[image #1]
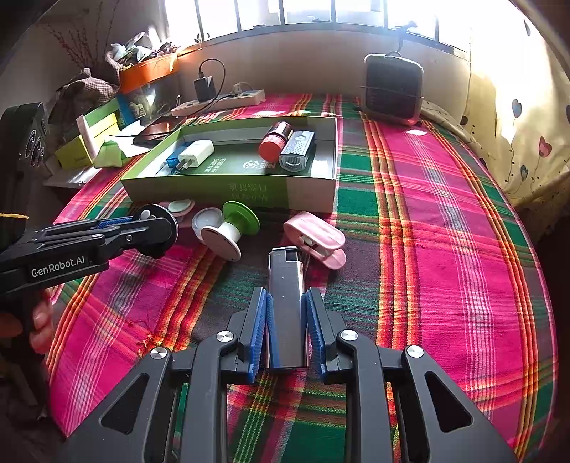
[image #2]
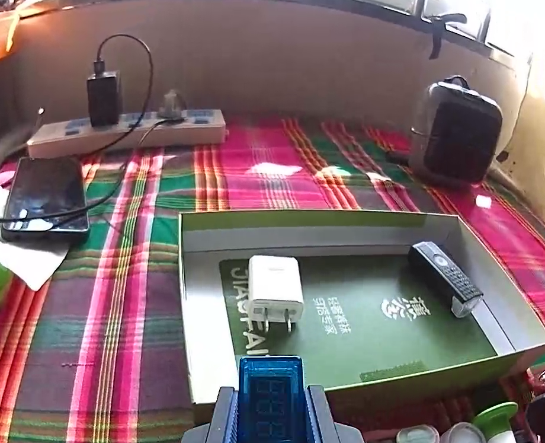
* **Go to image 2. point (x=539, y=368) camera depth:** 211 mm.
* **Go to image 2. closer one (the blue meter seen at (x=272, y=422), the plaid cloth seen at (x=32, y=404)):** The blue meter.
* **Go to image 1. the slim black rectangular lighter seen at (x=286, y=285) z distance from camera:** 123 mm.
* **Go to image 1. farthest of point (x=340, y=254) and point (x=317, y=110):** Point (x=317, y=110).
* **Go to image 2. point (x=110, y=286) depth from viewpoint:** 230 mm.
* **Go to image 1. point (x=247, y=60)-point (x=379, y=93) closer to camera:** Point (x=379, y=93).
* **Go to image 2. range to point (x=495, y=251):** 336 mm.
